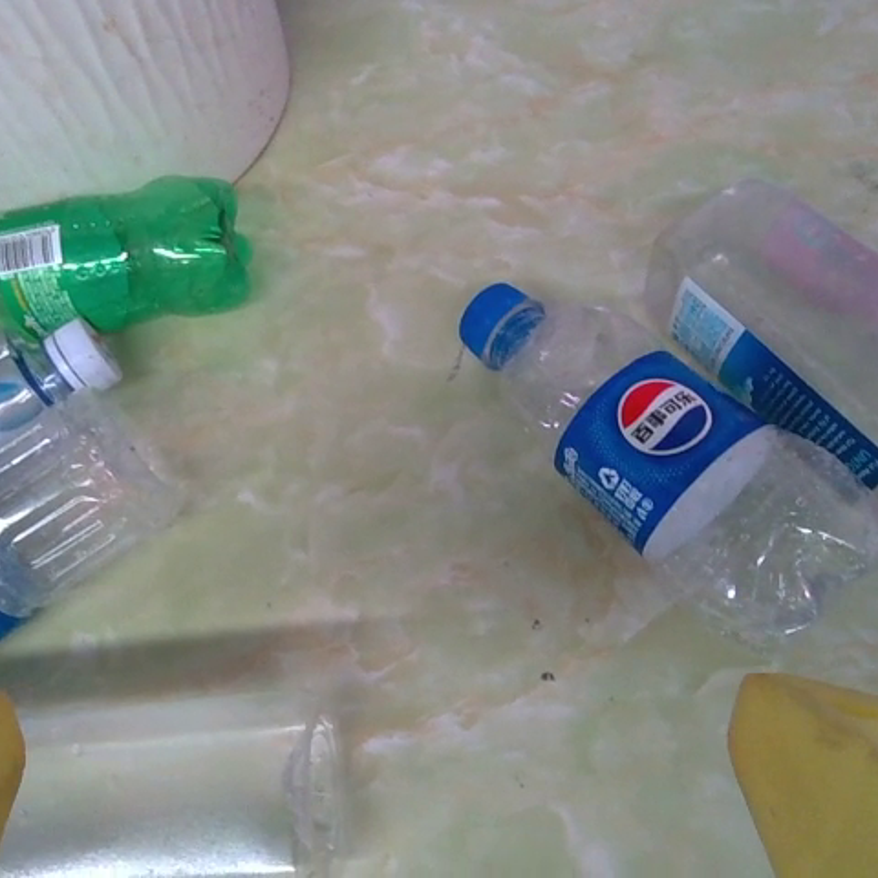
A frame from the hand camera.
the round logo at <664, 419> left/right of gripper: right
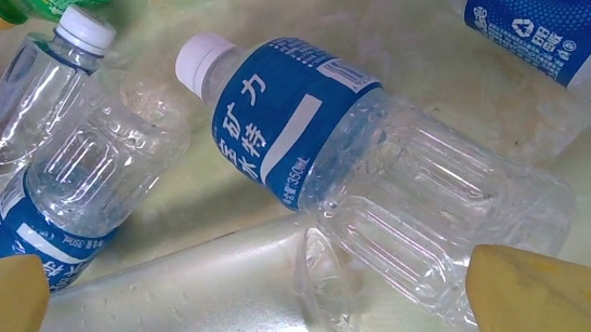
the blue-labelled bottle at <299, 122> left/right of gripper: right
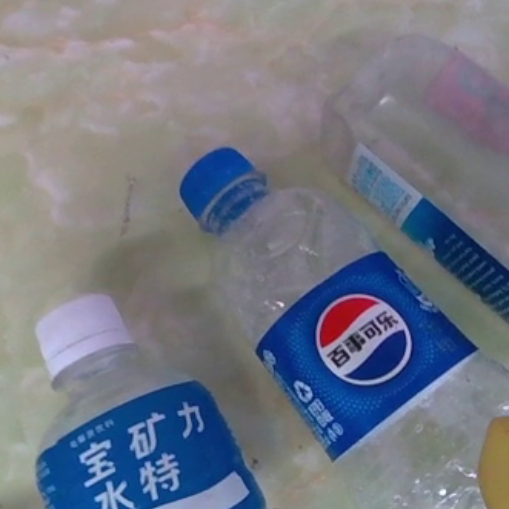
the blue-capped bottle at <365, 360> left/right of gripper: right
